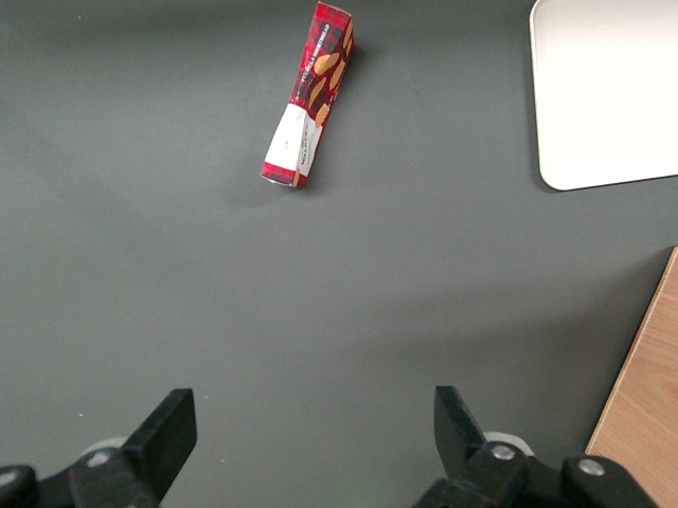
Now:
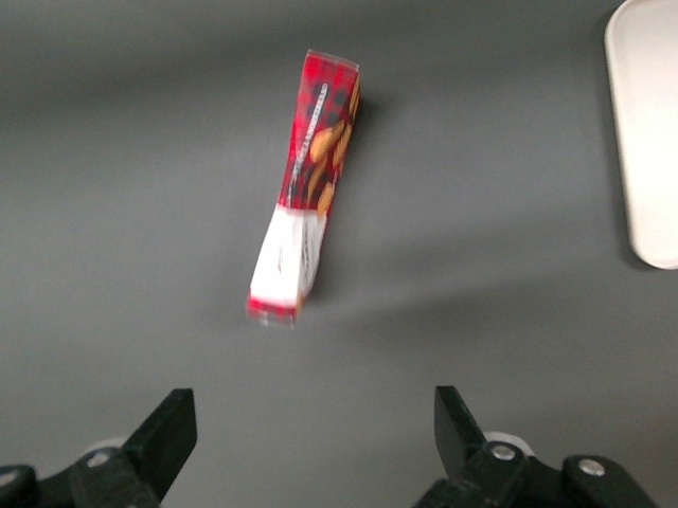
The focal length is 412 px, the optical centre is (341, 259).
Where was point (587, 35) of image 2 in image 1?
[517, 15]
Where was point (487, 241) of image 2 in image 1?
[436, 159]
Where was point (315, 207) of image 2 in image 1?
[314, 116]
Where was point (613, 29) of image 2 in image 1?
[535, 13]
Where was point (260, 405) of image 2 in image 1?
[260, 268]
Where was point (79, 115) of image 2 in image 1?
[152, 39]
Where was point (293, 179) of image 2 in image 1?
[301, 85]
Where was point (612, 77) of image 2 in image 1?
[533, 47]
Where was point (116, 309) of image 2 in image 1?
[162, 185]
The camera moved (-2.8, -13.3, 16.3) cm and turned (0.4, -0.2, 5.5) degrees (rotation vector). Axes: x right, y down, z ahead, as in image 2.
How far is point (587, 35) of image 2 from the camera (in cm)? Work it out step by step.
Match in image 1: (517, 15)
Lens distortion: small
Corrected for the turn = (517, 15) rotated by (-0.4, 0.2, -5.5) degrees = (494, 3)
Disparity in x = 494 - 587 = -93 px
Pixels from centre = 494 - 341 = 153 px
Depth = (focal length * move right - pixels from centre * move ahead) / disparity = (412 * (-2.8) - 153 * 16.3) / (-93) = (-1153.6 - 2493.9) / (-93) = -3647.5 / (-93) = 39.2 cm
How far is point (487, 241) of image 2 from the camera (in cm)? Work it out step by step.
Match in image 1: (436, 159)
Lens distortion: small
Corrected for the turn = (436, 159) rotated by (-0.4, 0.2, -5.5) degrees = (427, 153)
Disparity in y = 153 - 241 = -88 px
Pixels from centre = 153 - 259 = -106 px
Depth = (focal length * move down - pixels from centre * move ahead) / disparity = (412 * (-13.3) - (-106) * 16.3) / (-88) = (-5479.6 - (-1727.8)) / (-88) = -3751.8 / (-88) = 42.6 cm
